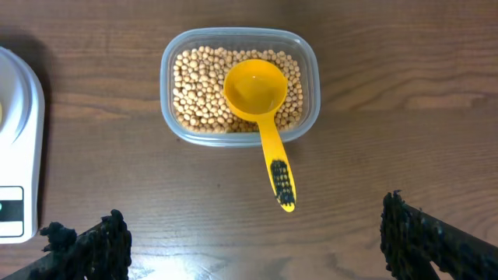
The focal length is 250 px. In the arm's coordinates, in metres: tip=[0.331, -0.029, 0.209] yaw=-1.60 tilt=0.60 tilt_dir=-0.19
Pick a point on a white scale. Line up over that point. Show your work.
White scale: pixel (21, 92)
Going straight down, the gripper lands at: (227, 195)
Gap right in the picture ≈ -0.222 m
Gap up in the picture ≈ 0.110 m
Picture right, in the arm's axes = (cos(yaw), sin(yaw)) = (cos(-1.60), sin(-1.60)) = (-0.029, -1.000)
Picture up, in the arm's axes = (-sin(yaw), cos(yaw)) = (1.000, -0.029)
Move = gap right × picture right + gap up × picture up = -0.222 × (-0.029, -1.000) + 0.110 × (1.000, -0.029) = (0.116, 0.219) m
Goal = tip + move = (0.331, -0.029) + (0.116, 0.219) = (0.447, 0.190) m
Length of the move = √(0.116² + 0.219²) = 0.248 m
Already lined up (within 0.02 m)? 0.248 ≥ 0.02, so no
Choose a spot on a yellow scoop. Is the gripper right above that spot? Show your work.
Yellow scoop: pixel (254, 86)
Going straight down, the gripper lands at: (227, 195)
Gap right in the picture ≈ 0.026 m
Gap up in the picture ≈ 0.118 m
Picture right, in the arm's axes = (cos(yaw), sin(yaw)) = (cos(-1.60), sin(-1.60)) = (-0.029, -1.000)
Picture up, in the arm's axes = (-sin(yaw), cos(yaw)) = (1.000, -0.029)
Move = gap right × picture right + gap up × picture up = 0.026 × (-0.029, -1.000) + 0.118 × (1.000, -0.029) = (0.117, -0.029) m
Goal = tip + move = (0.331, -0.029) + (0.117, -0.029) = (0.448, -0.058) m
Length of the move = √(0.117² + (-0.029)²) = 0.121 m
Lined up (within 0.02 m)? 0.121 ≥ 0.02, so no
